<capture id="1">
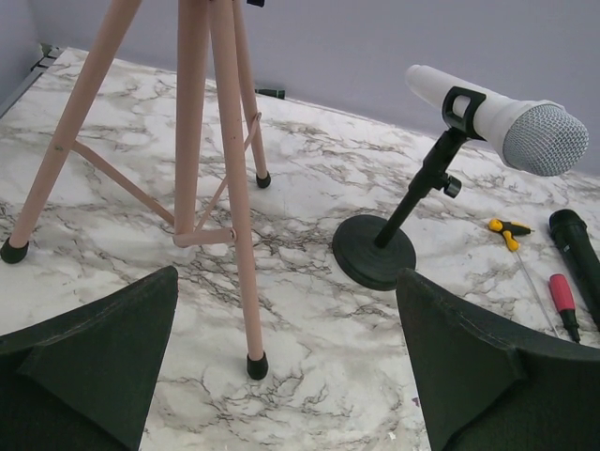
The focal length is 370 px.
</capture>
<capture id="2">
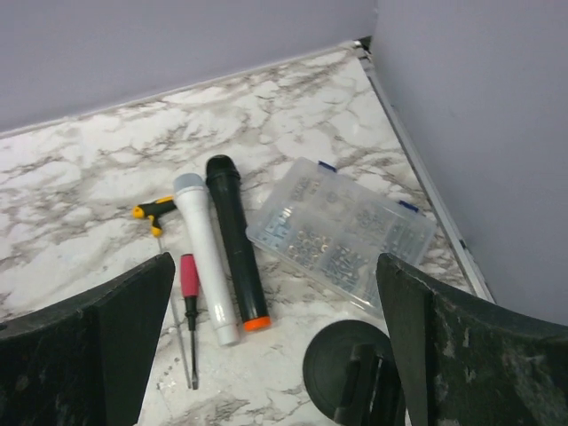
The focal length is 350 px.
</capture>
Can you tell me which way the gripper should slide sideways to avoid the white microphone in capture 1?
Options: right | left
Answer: left
